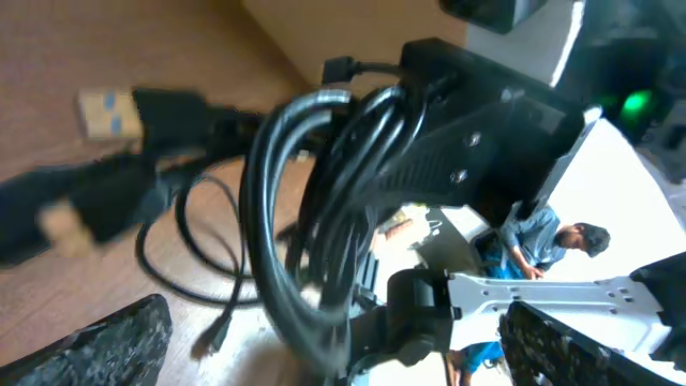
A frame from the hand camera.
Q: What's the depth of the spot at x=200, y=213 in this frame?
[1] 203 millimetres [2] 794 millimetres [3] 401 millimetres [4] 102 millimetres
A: 3
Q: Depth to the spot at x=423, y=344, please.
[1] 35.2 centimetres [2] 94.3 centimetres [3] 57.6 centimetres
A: 1
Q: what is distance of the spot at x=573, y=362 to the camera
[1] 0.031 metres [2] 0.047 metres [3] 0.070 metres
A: 3
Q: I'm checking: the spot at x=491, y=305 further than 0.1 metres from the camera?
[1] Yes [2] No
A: 1
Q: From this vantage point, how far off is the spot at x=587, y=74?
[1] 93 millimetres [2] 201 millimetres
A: 2
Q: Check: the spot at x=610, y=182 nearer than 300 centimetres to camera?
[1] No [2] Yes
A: 2
